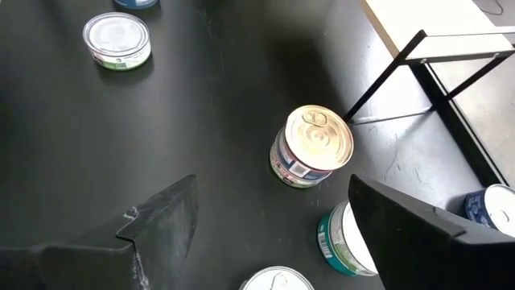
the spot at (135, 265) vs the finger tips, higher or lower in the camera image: Lower
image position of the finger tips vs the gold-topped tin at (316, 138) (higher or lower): Lower
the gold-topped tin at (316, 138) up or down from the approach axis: Down
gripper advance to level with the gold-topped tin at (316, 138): 19.7 cm
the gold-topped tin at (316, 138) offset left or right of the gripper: Right 5.9 cm
